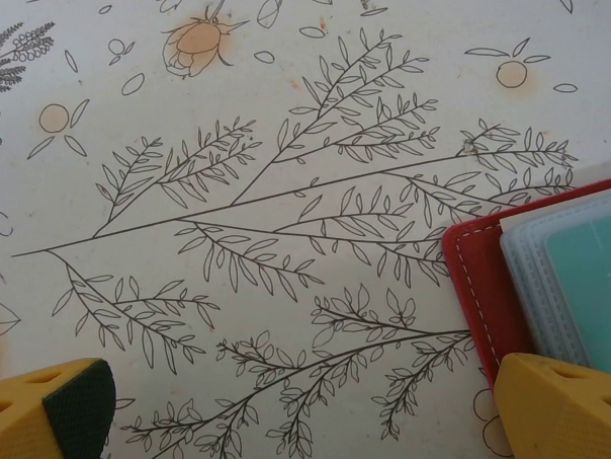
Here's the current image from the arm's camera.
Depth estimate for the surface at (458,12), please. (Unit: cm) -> 11.5 cm
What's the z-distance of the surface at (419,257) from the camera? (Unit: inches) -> 4.1 in
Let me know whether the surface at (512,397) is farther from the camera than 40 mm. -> yes
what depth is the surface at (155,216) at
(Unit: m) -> 0.110 m
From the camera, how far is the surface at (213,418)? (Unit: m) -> 0.102 m
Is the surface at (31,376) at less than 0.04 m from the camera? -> no
